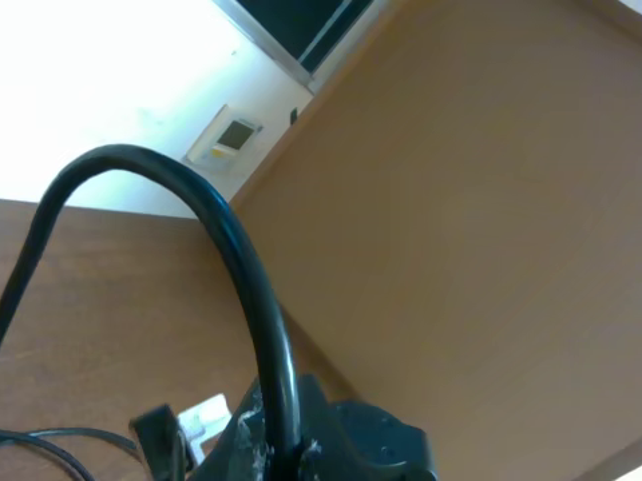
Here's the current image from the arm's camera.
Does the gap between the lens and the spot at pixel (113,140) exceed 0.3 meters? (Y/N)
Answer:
Y.
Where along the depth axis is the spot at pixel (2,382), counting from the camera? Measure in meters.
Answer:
About 0.373 meters.
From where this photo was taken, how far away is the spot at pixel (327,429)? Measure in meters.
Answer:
About 0.068 meters.
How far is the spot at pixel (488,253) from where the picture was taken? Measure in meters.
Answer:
About 0.775 meters.
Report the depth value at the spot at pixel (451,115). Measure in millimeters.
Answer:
About 811 millimeters.
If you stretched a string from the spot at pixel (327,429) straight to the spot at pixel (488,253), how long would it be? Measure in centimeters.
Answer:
About 76.4 centimeters.
